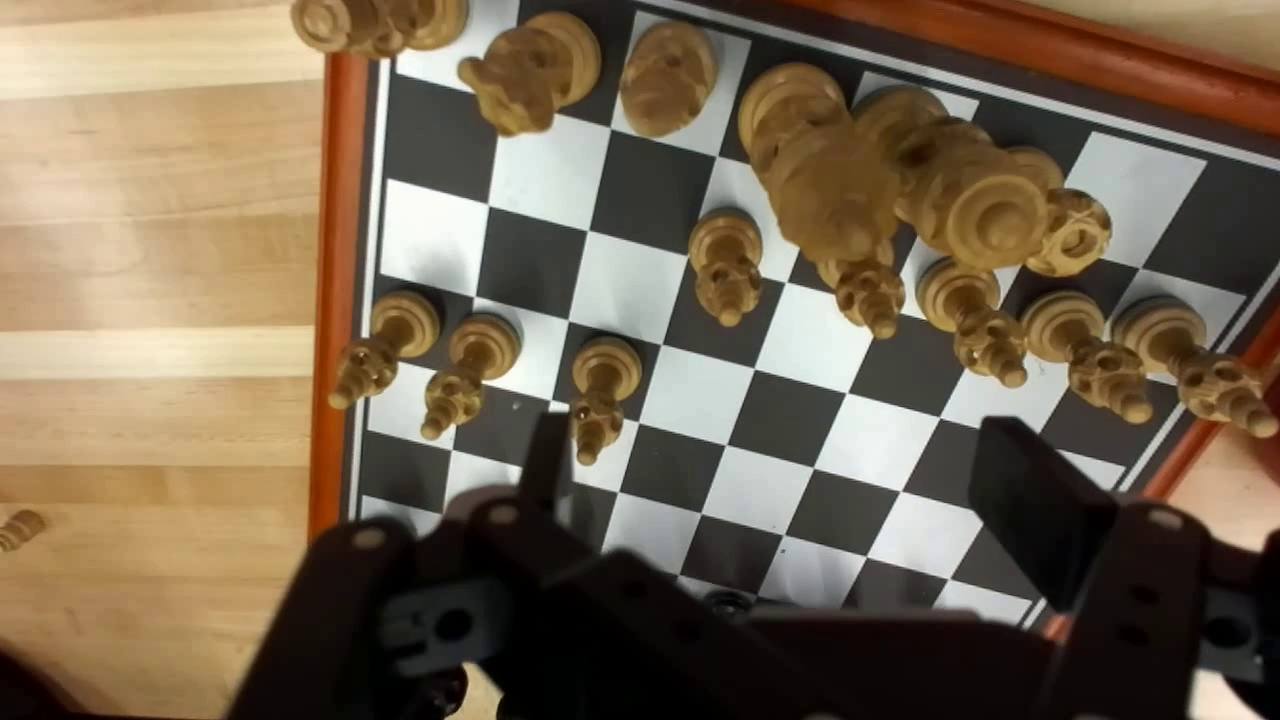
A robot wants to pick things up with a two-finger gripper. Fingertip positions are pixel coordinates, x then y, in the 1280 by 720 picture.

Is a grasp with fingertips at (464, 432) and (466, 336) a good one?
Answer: Yes

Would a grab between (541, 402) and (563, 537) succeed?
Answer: No

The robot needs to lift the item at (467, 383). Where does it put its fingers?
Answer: [[434, 342], [484, 427]]

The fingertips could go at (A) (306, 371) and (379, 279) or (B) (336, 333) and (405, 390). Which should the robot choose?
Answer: B

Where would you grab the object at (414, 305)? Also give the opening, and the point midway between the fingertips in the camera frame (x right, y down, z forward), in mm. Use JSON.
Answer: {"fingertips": [[330, 318], [421, 393]], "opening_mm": 42, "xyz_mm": [-100, -2, 275]}

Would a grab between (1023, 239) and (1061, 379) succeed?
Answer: No

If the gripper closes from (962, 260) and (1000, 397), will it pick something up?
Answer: Yes

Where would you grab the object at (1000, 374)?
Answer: [[921, 342], [1044, 325]]

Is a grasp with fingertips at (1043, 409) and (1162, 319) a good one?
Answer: Yes

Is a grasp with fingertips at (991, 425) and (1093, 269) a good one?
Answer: No

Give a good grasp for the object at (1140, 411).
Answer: [[1093, 303], [1094, 417]]

